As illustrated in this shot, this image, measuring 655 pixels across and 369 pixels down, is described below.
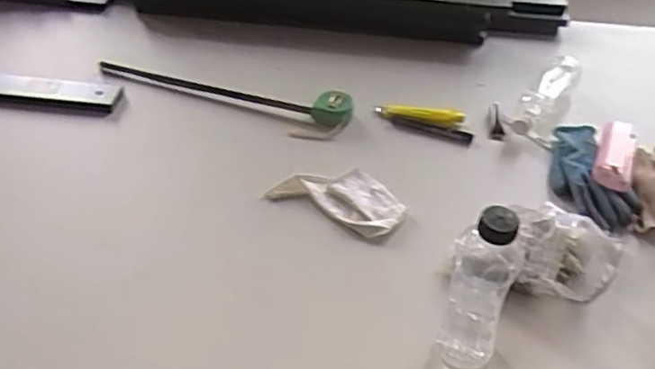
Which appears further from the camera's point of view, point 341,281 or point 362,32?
point 362,32

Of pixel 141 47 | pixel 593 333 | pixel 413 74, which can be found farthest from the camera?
pixel 141 47

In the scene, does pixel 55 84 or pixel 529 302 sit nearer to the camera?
pixel 529 302

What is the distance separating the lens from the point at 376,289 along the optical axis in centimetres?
90.2

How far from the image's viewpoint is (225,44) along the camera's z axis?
140.2 cm

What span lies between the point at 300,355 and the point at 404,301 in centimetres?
15.9

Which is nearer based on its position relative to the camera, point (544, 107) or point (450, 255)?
point (450, 255)

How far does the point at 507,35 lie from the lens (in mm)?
1412

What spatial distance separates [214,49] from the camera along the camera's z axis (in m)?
1.401

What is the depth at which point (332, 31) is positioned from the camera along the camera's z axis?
1.396m

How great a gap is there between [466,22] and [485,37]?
5.2cm

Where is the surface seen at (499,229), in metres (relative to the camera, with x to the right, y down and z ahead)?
(0.169, 0.045, 0.653)

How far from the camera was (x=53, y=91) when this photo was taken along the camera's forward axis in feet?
3.922

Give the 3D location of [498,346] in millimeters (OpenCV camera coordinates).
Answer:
(208, 196, 802)

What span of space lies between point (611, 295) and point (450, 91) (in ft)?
1.716

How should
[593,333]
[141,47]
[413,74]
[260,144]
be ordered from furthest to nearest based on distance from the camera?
[141,47] > [413,74] > [260,144] > [593,333]

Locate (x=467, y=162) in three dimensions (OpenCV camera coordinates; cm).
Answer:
(23.0, -3.6, 109.7)

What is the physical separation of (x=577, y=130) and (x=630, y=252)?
10.20 inches

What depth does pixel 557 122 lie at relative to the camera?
117.9 cm

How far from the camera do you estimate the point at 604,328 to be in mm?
842

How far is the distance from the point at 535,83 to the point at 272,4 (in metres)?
0.598

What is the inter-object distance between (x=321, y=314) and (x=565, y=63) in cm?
67.7

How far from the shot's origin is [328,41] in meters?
1.373
